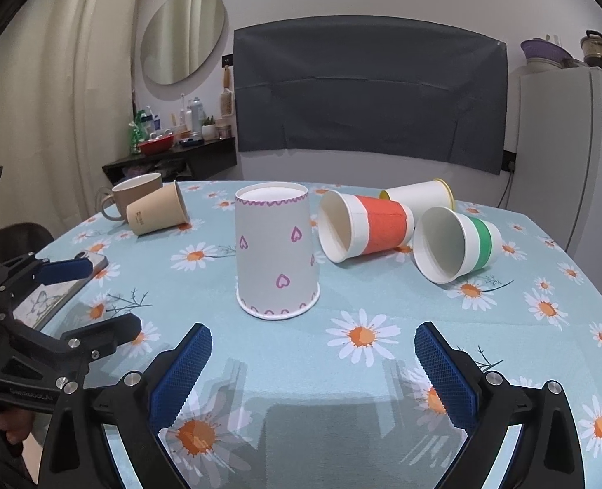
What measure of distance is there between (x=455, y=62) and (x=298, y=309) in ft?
3.493

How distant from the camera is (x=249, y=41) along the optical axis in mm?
827

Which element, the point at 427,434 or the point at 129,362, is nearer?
the point at 427,434

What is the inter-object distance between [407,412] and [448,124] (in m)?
1.011

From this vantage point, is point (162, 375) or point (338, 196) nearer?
point (162, 375)

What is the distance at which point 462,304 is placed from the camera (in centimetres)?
19.6

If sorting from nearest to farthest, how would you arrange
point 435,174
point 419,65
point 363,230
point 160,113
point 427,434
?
1. point 427,434
2. point 363,230
3. point 419,65
4. point 435,174
5. point 160,113

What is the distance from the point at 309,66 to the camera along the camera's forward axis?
83.2cm

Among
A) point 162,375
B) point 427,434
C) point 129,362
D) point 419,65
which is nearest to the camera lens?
point 162,375

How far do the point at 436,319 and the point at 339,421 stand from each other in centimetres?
11.9

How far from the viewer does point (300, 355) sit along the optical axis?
0.532 feet

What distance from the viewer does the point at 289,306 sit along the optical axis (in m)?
0.191

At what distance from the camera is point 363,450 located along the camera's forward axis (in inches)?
3.91

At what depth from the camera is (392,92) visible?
79.5cm

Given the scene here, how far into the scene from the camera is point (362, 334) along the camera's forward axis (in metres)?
0.177

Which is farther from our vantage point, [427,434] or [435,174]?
[435,174]

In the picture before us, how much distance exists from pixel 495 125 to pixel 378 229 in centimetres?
96.3

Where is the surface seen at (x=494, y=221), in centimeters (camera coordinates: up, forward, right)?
(4.8, 37.2, 36.0)

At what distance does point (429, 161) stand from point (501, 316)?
2.868ft

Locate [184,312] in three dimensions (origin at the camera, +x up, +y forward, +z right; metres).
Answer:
(-0.058, 0.197, -0.101)

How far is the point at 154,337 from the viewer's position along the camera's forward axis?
0.170 meters

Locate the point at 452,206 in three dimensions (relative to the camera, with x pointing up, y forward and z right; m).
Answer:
(0.052, 0.292, 0.201)

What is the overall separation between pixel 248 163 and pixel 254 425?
3.681ft
